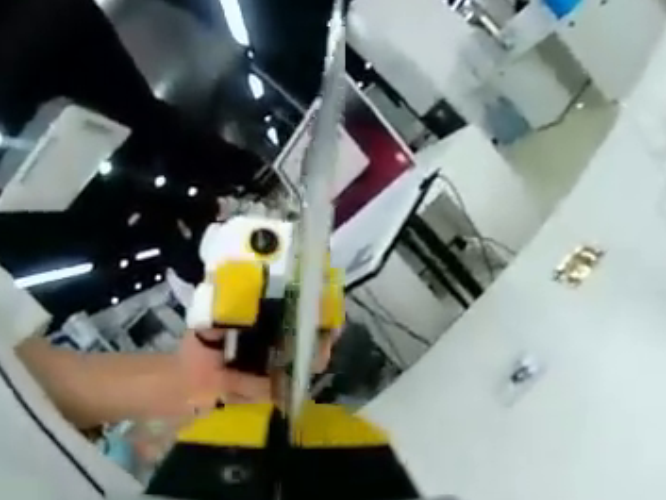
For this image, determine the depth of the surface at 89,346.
around 4.41 metres
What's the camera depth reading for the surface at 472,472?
around 0.32 metres
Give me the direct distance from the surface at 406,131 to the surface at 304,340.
around 5.56 metres
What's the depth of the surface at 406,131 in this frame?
around 5.31 metres
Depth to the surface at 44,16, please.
around 1.65 metres
